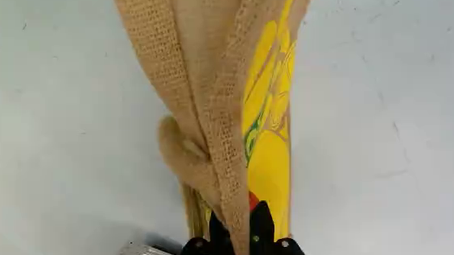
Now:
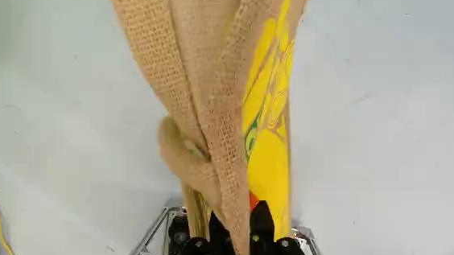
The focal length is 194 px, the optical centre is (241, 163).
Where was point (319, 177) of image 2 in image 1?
[318, 246]
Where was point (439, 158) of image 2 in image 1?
[449, 251]
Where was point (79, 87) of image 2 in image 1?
[23, 73]
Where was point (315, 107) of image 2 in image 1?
[337, 172]
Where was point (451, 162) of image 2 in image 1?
out of view
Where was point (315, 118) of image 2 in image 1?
[334, 185]
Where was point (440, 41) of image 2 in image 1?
out of view
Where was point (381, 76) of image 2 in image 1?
[425, 157]
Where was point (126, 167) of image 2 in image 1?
[78, 188]
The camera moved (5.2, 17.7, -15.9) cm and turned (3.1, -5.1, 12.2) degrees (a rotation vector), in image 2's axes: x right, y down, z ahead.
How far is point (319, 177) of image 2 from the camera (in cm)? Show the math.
Same point in image 1: (318, 246)
Lens distortion: small
Corrected for the turn = (318, 246) rotated by (-3.1, 5.1, -12.2) degrees = (359, 241)
Shift in y = 241 - 177 = 64 px
Pixels from centre = 241 - 163 = 78 px
Depth = (focal length · move down - pixels from centre · move ahead) / shift = (194 · 17.7 - 78 · (-15.9)) / 64 = (3433.8 - (-1240.2)) / 64 = 4674 / 64 = 73.0 cm
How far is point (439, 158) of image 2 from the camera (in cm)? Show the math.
Same point in image 1: (449, 251)
Lens distortion: too large to triangulate
Depth ≈ 68.0 cm
